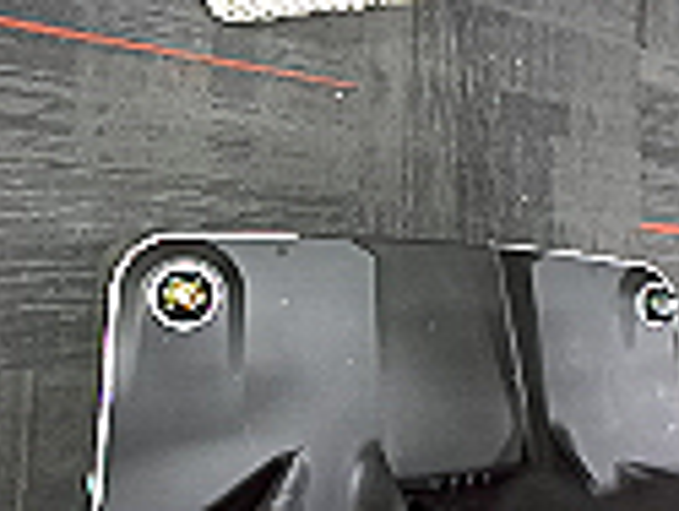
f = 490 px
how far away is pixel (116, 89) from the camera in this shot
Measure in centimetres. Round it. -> 67 cm.
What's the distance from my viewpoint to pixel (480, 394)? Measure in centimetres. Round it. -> Its depth is about 53 cm.
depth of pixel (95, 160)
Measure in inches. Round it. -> I'd say 26 in.
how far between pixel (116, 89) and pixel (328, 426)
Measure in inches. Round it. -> Looks like 21 in.
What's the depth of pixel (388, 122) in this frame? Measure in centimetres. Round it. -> 80 cm from the camera.
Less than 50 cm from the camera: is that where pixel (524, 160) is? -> no
